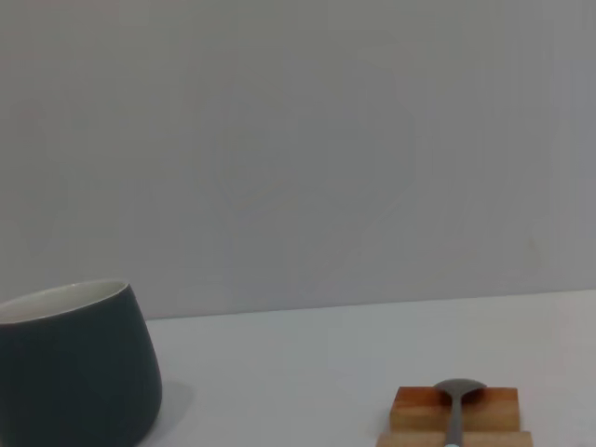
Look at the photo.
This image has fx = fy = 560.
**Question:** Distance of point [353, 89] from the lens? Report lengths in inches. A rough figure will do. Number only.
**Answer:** 19

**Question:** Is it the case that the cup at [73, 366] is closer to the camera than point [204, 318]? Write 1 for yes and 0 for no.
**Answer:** 1

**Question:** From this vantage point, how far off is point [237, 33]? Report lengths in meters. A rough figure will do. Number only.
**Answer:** 0.47

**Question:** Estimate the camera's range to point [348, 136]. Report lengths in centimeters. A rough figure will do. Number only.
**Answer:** 48

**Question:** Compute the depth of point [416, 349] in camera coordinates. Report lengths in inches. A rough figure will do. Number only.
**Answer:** 16

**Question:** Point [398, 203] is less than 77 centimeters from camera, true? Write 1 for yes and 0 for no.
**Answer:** 1

